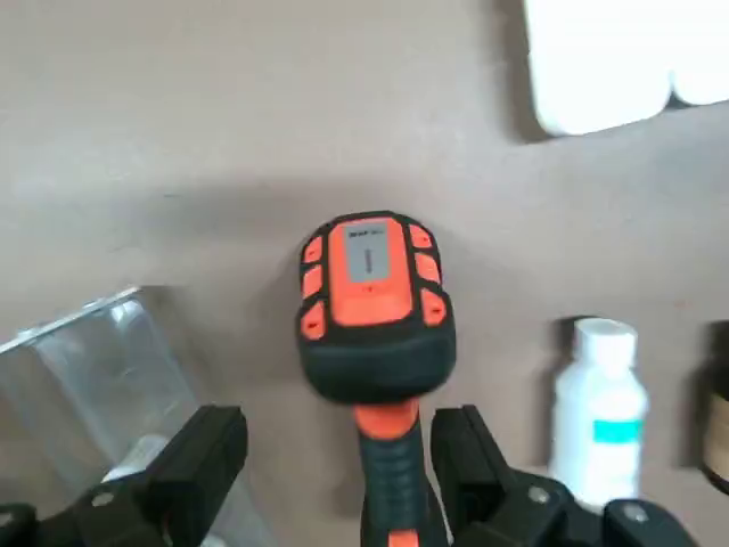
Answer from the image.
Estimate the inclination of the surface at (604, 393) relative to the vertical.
About 55°.
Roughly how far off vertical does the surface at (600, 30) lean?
About 79°.
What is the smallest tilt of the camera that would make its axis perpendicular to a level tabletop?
About 14°.
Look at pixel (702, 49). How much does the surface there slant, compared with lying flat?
About 13°.
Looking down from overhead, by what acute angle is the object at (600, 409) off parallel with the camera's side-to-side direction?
About 89°.
